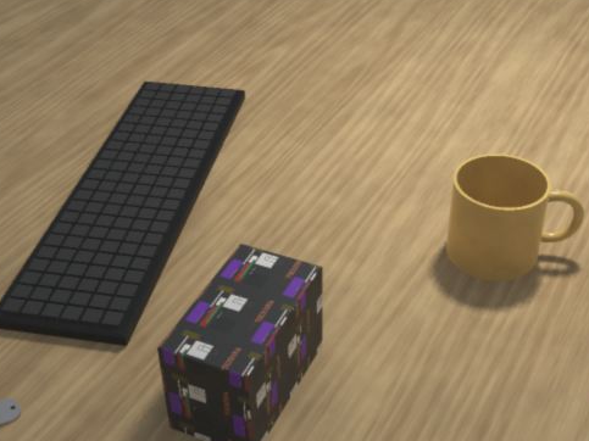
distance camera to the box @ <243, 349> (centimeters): 70
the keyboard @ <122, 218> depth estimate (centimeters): 96
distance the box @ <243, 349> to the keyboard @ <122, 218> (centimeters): 30
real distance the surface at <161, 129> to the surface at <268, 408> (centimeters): 45
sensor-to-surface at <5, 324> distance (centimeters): 85
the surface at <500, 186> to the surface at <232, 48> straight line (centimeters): 49
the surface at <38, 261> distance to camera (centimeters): 91
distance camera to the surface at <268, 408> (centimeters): 74
